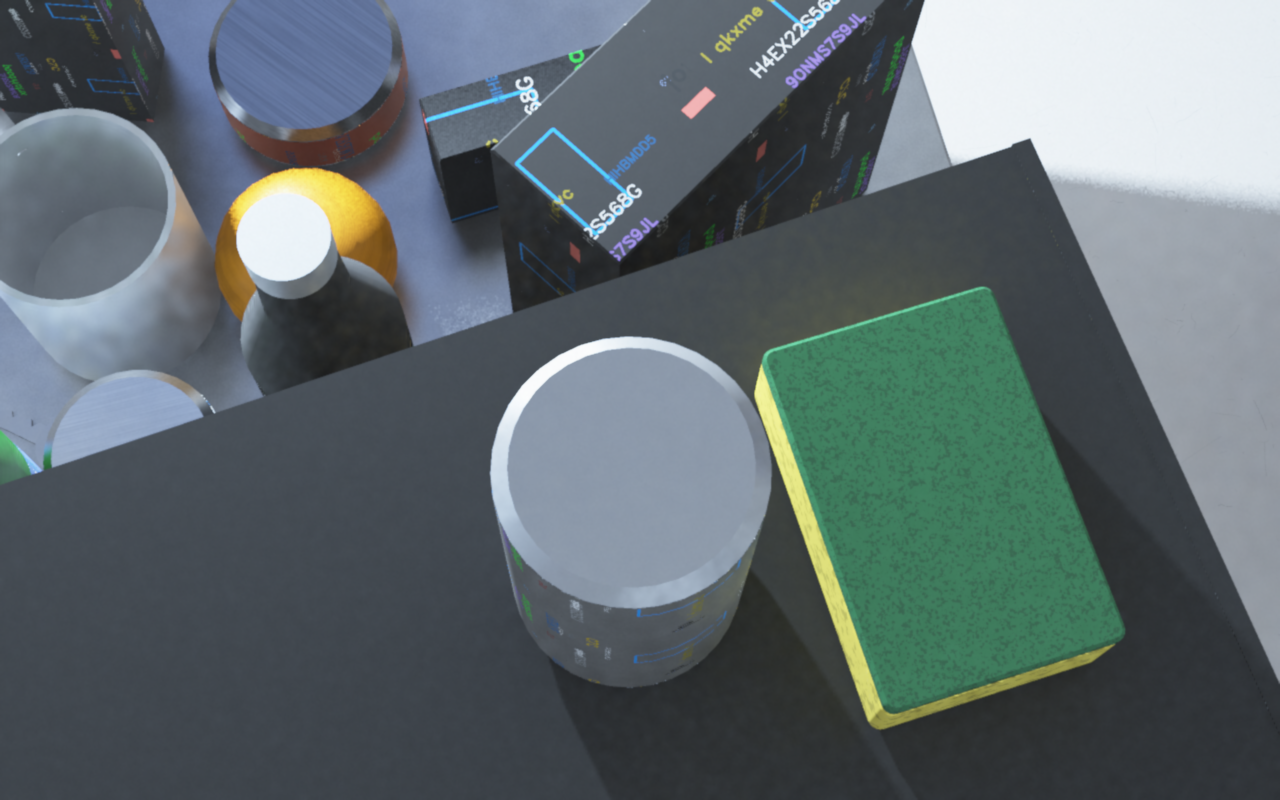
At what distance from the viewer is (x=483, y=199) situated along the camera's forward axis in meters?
0.88

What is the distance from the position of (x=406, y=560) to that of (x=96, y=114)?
12.09 inches

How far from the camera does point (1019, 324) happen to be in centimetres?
61.0

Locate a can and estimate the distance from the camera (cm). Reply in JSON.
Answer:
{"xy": [629, 507], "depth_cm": 46.6}

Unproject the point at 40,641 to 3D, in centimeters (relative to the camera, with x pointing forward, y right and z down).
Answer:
(57.8, -17.2, 6.9)

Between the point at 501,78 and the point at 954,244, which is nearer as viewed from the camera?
the point at 954,244

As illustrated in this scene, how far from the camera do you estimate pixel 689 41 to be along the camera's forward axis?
2.253ft

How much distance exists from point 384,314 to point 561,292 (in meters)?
0.07

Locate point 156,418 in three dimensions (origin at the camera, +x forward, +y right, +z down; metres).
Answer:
(0.740, -0.178, 0.007)

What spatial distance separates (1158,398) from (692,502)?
1352 mm

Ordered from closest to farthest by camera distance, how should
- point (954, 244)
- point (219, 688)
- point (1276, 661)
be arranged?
point (219, 688), point (954, 244), point (1276, 661)

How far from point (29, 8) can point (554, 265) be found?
255 mm

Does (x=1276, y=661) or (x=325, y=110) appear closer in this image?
(x=325, y=110)

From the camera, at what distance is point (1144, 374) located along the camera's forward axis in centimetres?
175.2

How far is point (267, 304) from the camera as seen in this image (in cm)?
67.3

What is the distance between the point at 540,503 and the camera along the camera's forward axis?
46.6 cm

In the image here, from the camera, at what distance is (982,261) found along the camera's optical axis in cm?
61.6

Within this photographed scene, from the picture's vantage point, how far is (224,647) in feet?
1.90
